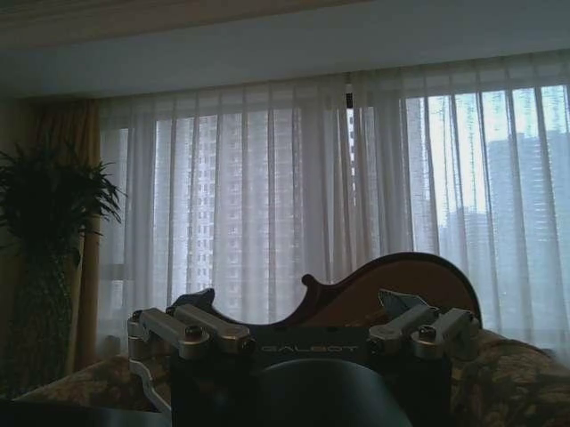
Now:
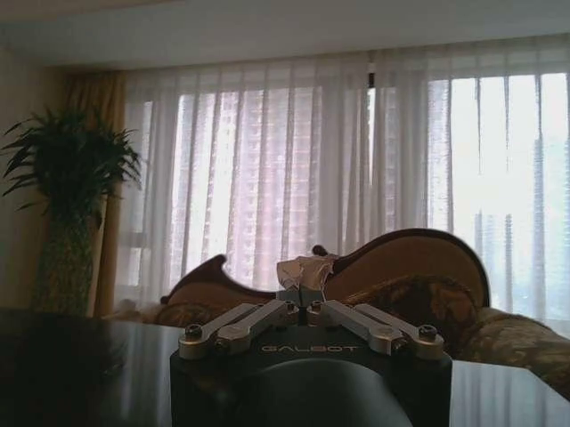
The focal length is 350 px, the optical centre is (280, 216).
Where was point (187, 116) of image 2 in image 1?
[165, 143]
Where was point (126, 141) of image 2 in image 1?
[102, 174]
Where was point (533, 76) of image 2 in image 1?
[503, 93]
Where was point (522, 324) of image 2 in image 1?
[518, 351]
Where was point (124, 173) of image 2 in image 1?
[101, 207]
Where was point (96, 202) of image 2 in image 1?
[73, 240]
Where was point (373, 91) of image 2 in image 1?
[351, 111]
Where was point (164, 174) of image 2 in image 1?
[143, 204]
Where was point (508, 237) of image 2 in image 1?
[492, 251]
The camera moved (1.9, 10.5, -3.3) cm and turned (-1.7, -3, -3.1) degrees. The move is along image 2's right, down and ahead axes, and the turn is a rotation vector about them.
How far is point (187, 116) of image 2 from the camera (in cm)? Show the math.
In image 1: (165, 143)
Lens distortion: small
Without the rotation = (165, 143) rotated by (1.7, 3, 3.1) degrees = (189, 128)
Parallax in y = 128 - 116 = 12 px
Pixels from centre = 128 - 216 = -88 px
Depth = (focal length * move down - pixels from centre * move ahead) / parallax = (350 * 10.5 - (-88) * (-3.3)) / 12 = (3675 - 290.4) / 12 = 3384.6 / 12 = 282.1 cm
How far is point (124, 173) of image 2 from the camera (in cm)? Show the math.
In image 1: (101, 207)
Lens distortion: small
Without the rotation = (101, 207) rotated by (1.7, 3, 3.1) degrees = (124, 188)
Parallax in y = 188 - 173 = 15 px
Pixels from centre = 188 - 216 = -28 px
Depth = (focal length * move down - pixels from centre * move ahead) / parallax = (350 * 10.5 - (-28) * (-3.3)) / 15 = (3675 - 92.4) / 15 = 3582.6 / 15 = 238.8 cm
